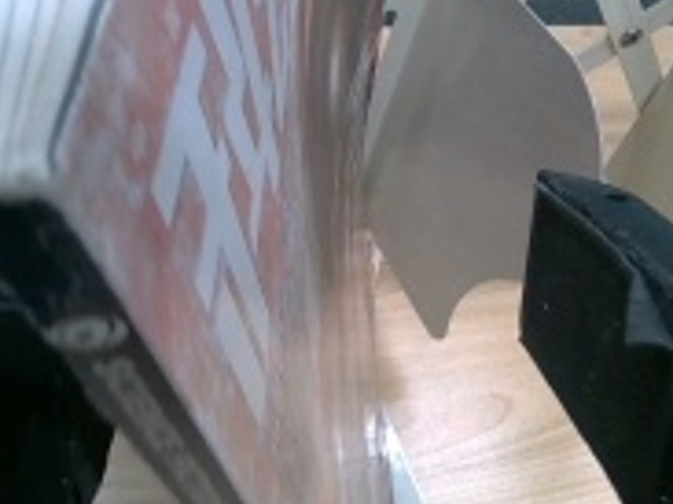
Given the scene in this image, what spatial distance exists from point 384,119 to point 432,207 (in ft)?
0.131

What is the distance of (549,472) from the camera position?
319mm

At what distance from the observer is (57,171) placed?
0.040 metres

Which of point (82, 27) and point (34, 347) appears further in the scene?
point (34, 347)

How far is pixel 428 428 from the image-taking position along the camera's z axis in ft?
1.042

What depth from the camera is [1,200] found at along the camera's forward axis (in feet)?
0.129

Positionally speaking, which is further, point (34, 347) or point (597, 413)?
point (597, 413)

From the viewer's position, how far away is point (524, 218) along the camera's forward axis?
24.8 cm

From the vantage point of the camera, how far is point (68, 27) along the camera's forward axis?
0.143 feet

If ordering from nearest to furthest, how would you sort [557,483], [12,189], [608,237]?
[12,189] < [608,237] < [557,483]

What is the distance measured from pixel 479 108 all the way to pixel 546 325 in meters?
0.164

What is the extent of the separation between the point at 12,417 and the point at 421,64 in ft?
0.751

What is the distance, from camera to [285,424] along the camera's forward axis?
9.6 centimetres

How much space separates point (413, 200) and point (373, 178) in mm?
27

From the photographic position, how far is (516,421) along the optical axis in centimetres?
32.9

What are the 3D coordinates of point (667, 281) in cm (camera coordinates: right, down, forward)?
(3.1, 0.3, 7.9)

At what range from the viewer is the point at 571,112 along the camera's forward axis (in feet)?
0.722

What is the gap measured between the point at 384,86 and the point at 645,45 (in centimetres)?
11.9

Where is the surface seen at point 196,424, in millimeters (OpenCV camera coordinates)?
(-11, 13, 62)

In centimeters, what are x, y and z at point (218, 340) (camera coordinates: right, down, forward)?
(-1.0, 0.8, 7.0)

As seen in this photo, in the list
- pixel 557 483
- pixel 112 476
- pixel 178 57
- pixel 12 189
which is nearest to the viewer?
pixel 12 189

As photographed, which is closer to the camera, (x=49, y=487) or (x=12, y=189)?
(x=12, y=189)
